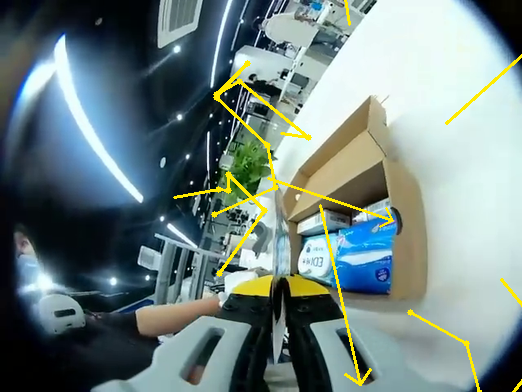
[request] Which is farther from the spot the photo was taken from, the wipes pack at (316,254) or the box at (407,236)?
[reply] the wipes pack
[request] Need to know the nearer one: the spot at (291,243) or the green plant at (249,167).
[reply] the spot at (291,243)
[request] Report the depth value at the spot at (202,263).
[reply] roughly 2629mm
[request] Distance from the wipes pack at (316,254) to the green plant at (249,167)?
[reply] roughly 591mm
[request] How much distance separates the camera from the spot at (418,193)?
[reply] roughly 172mm
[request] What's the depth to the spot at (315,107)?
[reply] roughly 738mm
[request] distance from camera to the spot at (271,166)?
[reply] roughly 1395mm
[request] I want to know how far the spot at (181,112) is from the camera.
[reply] roughly 2872mm
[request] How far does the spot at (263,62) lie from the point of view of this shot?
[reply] roughly 4026mm
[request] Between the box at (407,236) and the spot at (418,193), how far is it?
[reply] roughly 82mm
